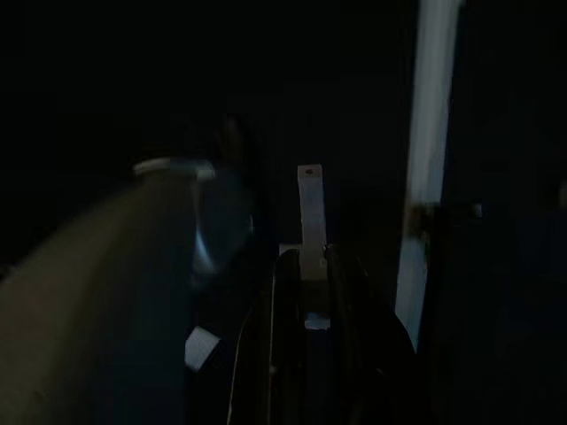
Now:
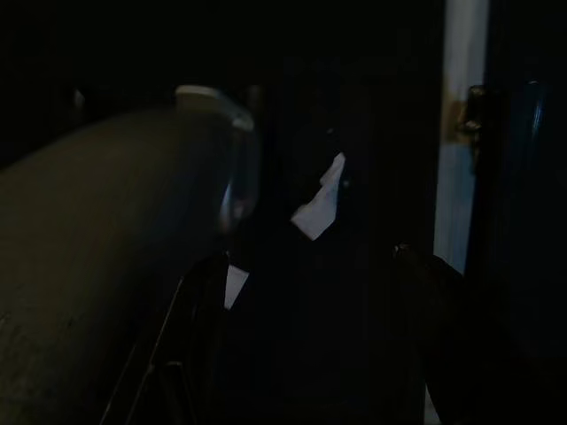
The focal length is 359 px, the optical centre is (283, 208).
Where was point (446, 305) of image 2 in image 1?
on the gripper
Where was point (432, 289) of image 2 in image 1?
on the gripper
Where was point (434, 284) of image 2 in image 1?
on the gripper
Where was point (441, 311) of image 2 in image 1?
on the gripper
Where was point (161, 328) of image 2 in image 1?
on the gripper
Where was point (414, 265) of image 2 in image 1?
on the gripper
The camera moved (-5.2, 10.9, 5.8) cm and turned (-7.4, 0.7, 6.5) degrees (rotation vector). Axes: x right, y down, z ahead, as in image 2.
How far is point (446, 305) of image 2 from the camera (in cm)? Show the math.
Match in image 1: it moves with the camera, so can't triangulate
Estimated depth ≈ 7.8 cm
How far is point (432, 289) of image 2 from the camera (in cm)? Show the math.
Match in image 1: it moves with the camera, so can't triangulate
Estimated depth ≈ 8.4 cm
